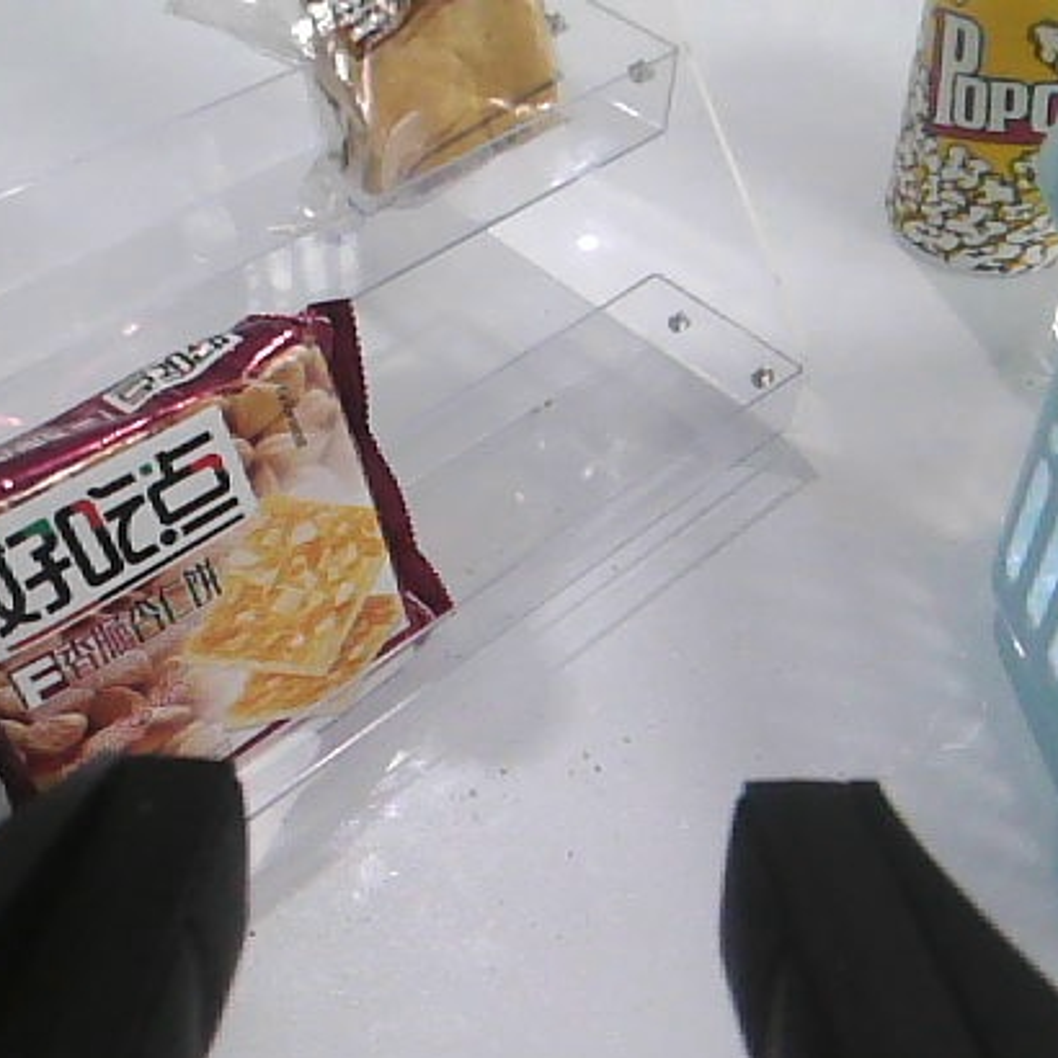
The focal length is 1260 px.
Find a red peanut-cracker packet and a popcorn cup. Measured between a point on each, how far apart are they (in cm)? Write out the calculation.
Red peanut-cracker packet: at (174, 568), depth ≈ 33.6 cm
Popcorn cup: at (994, 70), depth ≈ 49.2 cm
Gap across the image ≈ 33.6 cm
Depth gap = 49.2 - 33.6 = 15.6 cm
Straight-line distance = √(gap across the image² + depth gap²) = √(33.6² + 15.6²) = 37.0 cm
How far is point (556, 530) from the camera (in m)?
0.47
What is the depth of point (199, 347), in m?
0.35
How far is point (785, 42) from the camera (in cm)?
69.0
